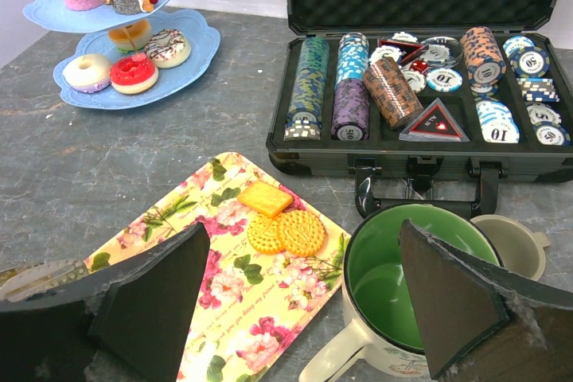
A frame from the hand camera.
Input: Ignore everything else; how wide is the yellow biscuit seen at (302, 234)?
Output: 4.6 cm
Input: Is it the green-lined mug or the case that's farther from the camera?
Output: The case
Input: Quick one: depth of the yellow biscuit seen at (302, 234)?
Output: 33.8 cm
